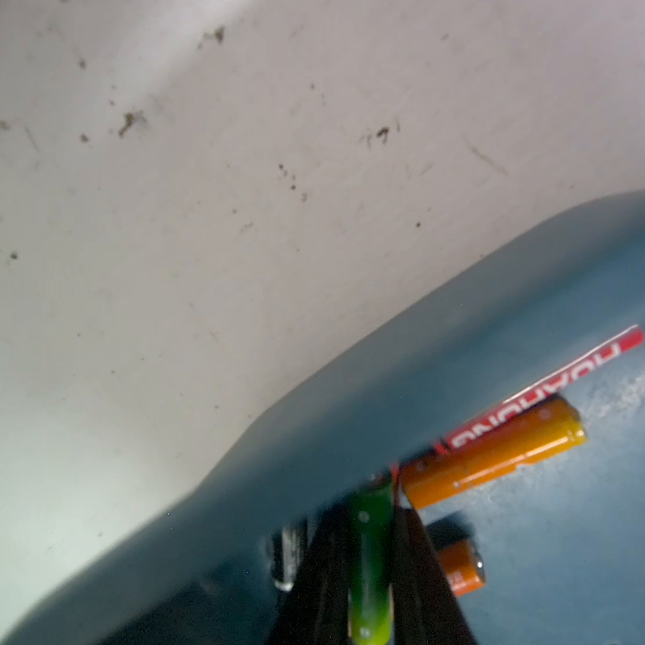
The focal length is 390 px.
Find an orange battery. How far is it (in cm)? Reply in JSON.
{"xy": [543, 431], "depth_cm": 8.4}
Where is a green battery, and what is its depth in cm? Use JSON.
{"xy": [374, 501], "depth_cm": 8.4}
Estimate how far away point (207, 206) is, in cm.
9.1
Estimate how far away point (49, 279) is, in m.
0.099
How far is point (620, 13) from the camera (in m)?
0.075
